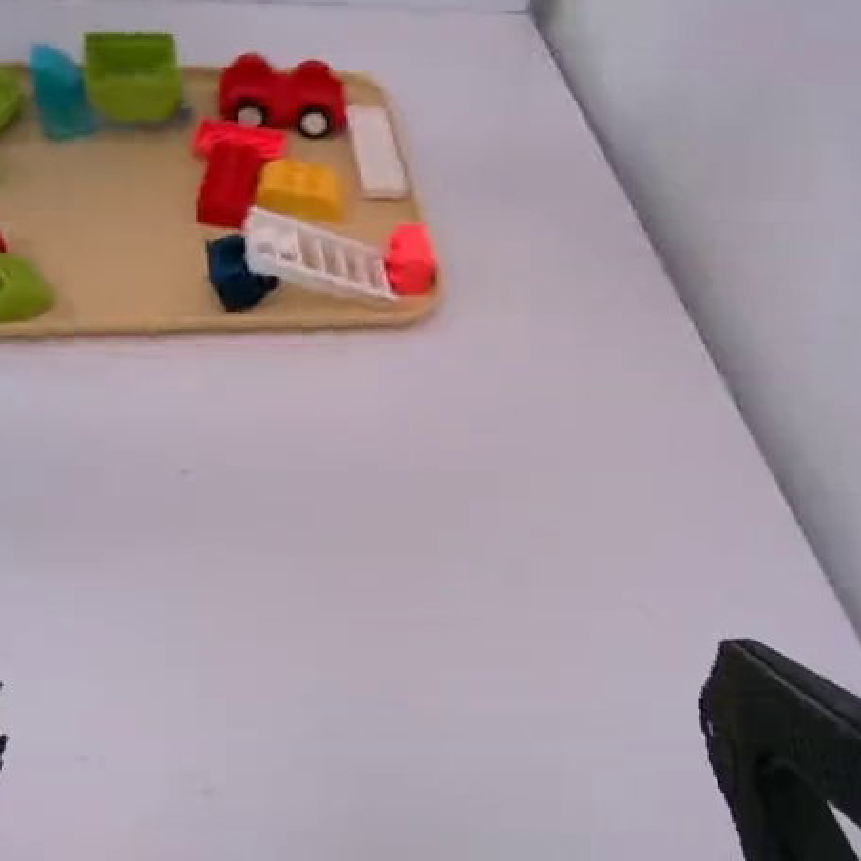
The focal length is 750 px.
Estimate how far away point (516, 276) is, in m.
0.514
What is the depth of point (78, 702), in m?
0.324
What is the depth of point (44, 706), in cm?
32.1
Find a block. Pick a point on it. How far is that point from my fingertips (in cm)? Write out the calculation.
Where the fingertips would meet: pixel (355, 687), depth ≈ 9.5 cm
Block: pixel (295, 187), depth ≈ 50.4 cm
Forward = object depth - fingertip depth = 50.4 - 9.5 = 40.9 cm
Right of the fingertips ≈ -3.8 cm
Down from the fingertips ≈ -18.8 cm
Total distance = √(forward² + right² + down²) = √(40.9² + (-3.8)² + (-18.8)²) = 45.2 cm
